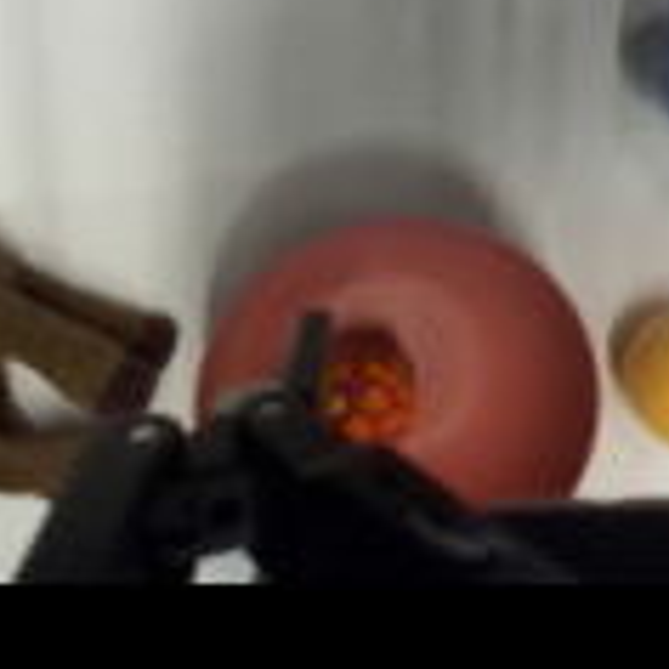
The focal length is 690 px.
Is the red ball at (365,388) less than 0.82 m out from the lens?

yes

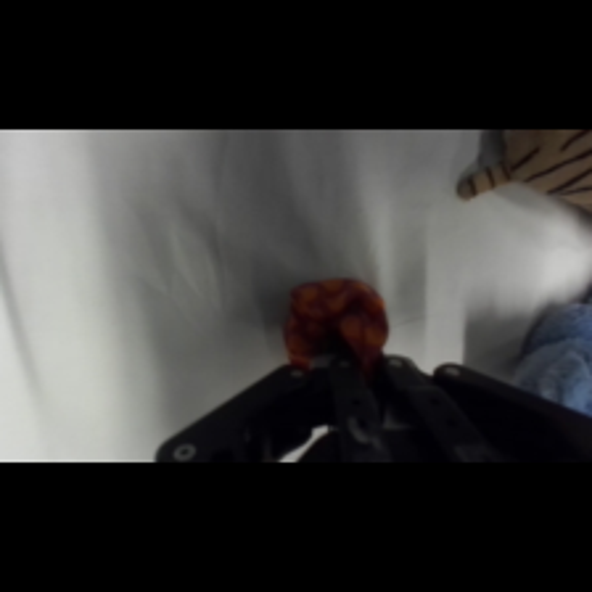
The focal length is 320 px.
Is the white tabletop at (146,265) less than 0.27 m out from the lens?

yes

